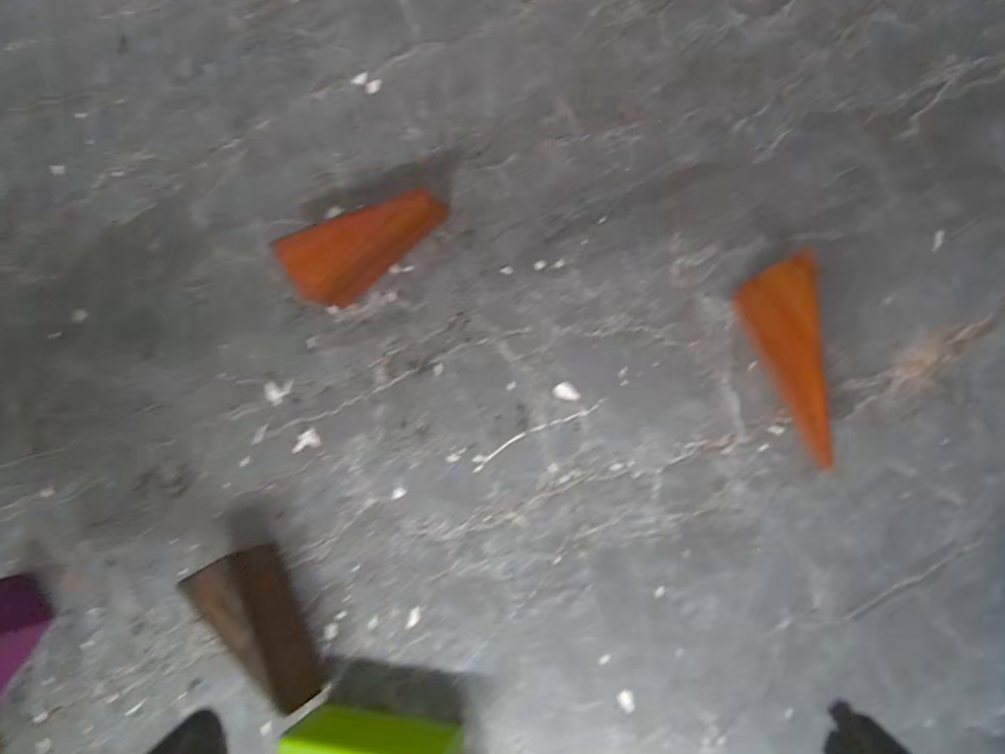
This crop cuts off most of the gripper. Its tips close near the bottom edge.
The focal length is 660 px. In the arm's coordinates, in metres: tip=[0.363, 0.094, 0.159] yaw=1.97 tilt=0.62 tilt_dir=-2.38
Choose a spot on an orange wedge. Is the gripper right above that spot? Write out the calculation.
Orange wedge: at (787, 344)
Going straight down, the gripper lands at: (643, 562)
Gap right in the picture ≈ 0.047 m
Gap up in the picture ≈ 0.068 m
Picture right, in the arm's axes = (cos(yaw), sin(yaw)) = (cos(1.97), sin(1.97)) = (-0.389, 0.921)
Picture up, in the arm's axes = (-sin(yaw), cos(yaw)) = (-0.921, -0.389)
Move = gap right · picture right + gap up · picture up = 0.047 · (-0.389, 0.921) + 0.068 · (-0.921, -0.389) = (-0.081, 0.017) m
New position = tip + move = (0.363, 0.094) + (-0.081, 0.017) = (0.282, 0.111) m
Length of the move = √((-0.081)² + 0.017²) = 0.083 m
Lined up (within 0.02 m)? 0.083 ≥ 0.02, so no
